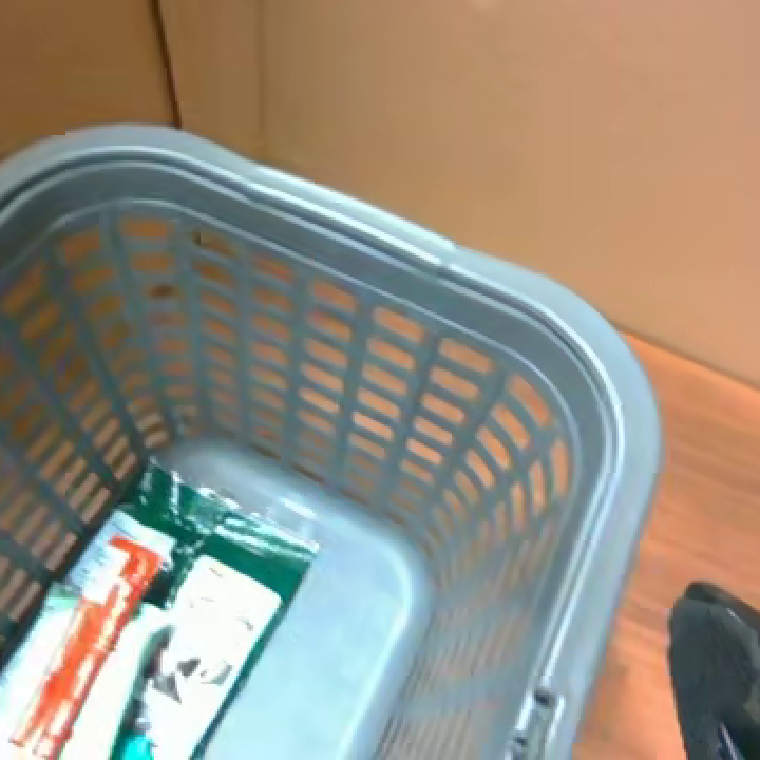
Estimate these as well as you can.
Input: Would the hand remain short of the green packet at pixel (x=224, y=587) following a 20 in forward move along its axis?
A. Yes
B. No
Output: B. No
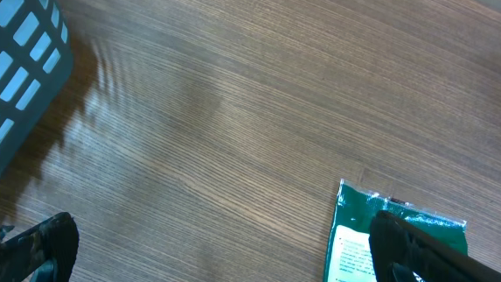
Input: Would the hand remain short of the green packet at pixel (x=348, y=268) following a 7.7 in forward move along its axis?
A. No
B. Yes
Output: A. No
